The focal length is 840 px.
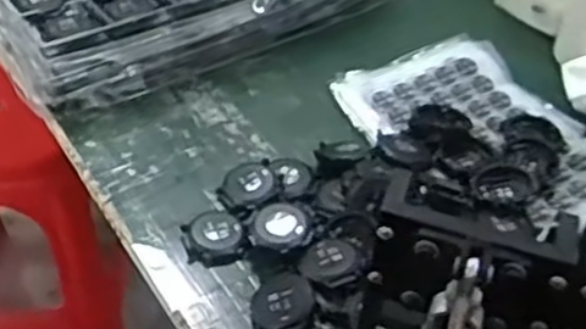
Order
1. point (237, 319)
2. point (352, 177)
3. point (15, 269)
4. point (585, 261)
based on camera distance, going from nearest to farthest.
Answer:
point (585, 261) → point (237, 319) → point (352, 177) → point (15, 269)

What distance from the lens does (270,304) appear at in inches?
24.78

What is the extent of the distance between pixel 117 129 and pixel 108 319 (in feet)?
2.137

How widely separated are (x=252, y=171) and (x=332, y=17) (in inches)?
10.23

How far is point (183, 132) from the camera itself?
77.2cm

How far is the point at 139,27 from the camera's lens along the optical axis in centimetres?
79.4

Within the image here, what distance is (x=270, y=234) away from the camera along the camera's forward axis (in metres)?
0.662

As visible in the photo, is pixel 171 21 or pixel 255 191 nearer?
pixel 255 191

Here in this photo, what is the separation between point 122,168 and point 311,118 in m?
0.193

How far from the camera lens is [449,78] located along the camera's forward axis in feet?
2.782

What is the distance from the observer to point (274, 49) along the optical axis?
0.879 metres

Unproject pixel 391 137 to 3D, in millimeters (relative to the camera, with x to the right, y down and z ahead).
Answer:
(88, -25, 771)

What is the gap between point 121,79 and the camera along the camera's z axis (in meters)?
0.796

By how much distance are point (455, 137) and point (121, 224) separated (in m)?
0.314

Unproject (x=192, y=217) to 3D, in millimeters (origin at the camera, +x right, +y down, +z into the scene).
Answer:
(-83, 44, 691)

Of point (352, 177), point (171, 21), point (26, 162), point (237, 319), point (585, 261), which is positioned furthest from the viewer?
point (26, 162)

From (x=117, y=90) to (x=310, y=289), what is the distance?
29.4 cm

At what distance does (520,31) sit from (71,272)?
76.8 cm

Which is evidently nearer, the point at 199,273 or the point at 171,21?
the point at 199,273

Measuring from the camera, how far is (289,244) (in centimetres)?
65.9

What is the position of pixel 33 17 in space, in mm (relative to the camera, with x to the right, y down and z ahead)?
(-245, -139, 766)

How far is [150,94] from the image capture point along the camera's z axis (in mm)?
815

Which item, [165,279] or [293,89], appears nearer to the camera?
[165,279]
